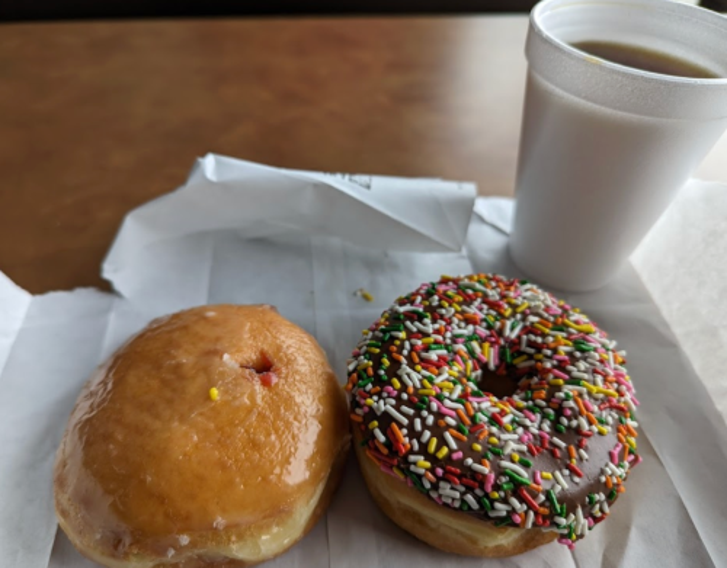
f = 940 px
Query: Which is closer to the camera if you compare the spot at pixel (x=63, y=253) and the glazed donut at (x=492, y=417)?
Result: The glazed donut at (x=492, y=417).
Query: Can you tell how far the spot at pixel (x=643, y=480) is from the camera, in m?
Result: 0.312m.
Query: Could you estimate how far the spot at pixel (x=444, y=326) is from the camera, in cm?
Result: 30.9cm.
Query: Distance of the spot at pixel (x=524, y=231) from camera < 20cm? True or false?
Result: False.
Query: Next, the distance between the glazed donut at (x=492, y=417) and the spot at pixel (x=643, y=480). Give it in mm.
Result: 64mm.
